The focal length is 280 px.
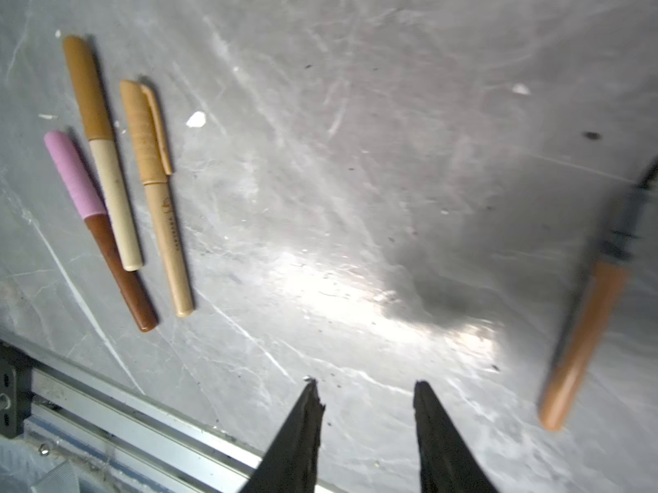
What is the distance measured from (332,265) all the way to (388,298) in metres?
0.036

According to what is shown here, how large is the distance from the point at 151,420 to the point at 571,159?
0.310m

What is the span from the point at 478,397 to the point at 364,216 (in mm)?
108

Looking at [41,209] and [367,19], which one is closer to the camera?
[367,19]

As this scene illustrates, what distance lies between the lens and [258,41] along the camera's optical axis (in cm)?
15.3

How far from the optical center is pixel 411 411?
0.506ft

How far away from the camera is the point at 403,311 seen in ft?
0.482

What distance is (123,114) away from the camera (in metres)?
0.195

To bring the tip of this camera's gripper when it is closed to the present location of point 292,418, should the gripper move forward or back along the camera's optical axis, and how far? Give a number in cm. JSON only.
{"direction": "back", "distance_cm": 1.7}

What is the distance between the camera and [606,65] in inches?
3.90

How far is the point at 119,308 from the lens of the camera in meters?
0.223

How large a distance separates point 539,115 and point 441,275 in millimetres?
82

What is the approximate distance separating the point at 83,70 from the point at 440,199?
22.8 centimetres

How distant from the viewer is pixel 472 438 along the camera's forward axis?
14.4cm

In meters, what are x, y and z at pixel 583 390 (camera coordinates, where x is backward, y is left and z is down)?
(-0.121, -0.124, 0.066)

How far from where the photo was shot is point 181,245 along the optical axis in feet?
0.636

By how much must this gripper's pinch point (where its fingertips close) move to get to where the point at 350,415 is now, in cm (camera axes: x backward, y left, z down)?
(-7.4, -0.2, 4.7)

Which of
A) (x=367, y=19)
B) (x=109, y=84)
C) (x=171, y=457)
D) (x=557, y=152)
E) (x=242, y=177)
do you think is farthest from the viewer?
(x=171, y=457)

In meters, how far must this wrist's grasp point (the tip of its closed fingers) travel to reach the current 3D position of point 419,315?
0.063

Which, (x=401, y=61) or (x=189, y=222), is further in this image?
(x=189, y=222)

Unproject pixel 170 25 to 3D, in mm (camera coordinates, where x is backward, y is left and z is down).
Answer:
(-172, 92, -122)

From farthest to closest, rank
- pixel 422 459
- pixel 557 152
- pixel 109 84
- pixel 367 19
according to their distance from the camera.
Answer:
1. pixel 109 84
2. pixel 367 19
3. pixel 557 152
4. pixel 422 459

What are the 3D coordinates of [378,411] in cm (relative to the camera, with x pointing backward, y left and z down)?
(-16.2, -3.0, 9.0)

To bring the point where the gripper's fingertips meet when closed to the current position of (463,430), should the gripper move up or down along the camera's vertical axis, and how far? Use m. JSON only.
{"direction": "down", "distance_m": 0.047}

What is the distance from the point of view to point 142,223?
20.3 cm

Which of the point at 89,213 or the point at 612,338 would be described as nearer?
the point at 612,338

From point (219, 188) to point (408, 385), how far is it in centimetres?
15.5
